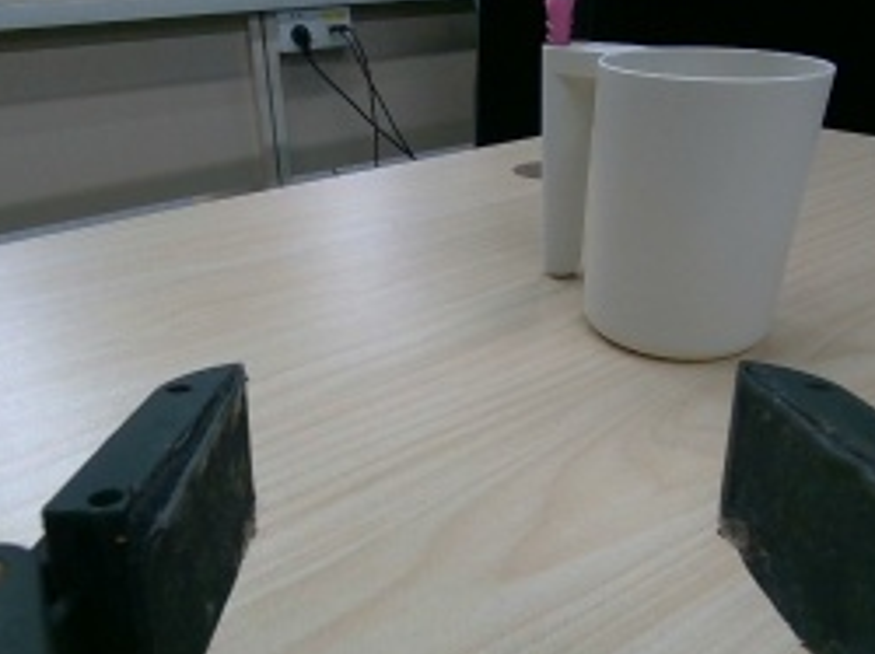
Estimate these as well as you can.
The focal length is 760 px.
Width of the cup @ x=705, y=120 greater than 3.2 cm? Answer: Yes.
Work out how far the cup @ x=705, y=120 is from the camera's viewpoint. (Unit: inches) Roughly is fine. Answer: That's 9 in.
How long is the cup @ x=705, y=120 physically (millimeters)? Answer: That's around 118 mm.
